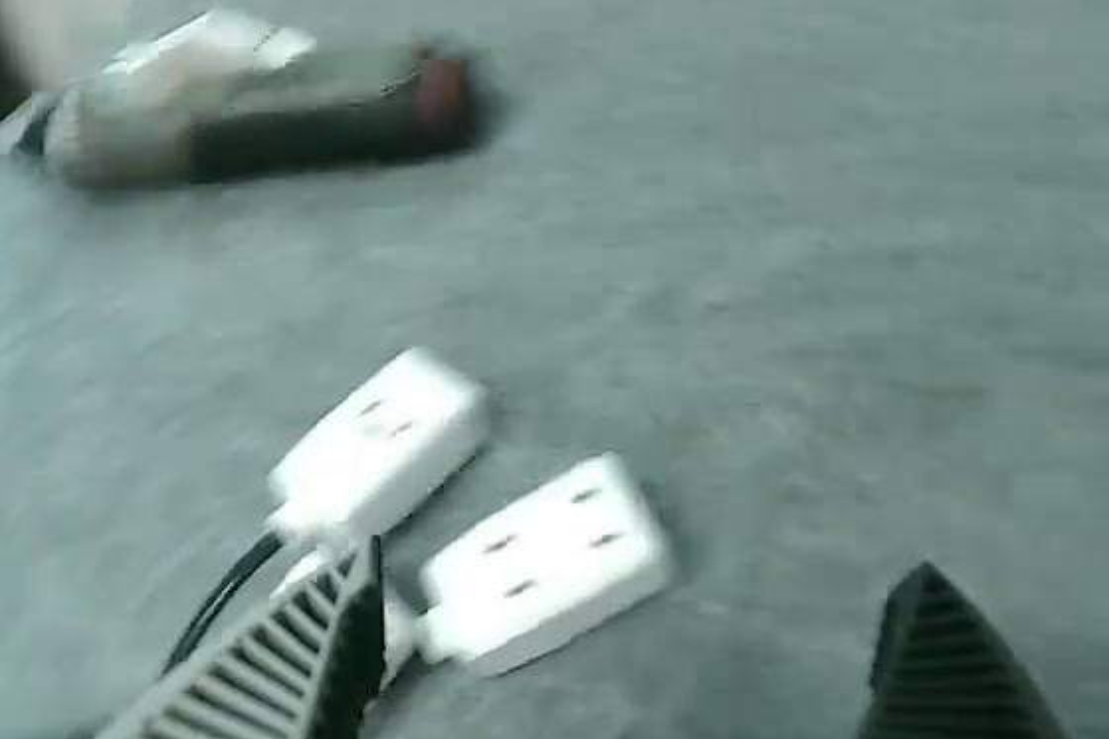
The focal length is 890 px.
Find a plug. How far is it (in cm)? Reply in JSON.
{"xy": [565, 557], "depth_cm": 20.0}
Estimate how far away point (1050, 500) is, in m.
0.199
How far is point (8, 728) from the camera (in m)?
0.237
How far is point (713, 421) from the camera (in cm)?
23.1
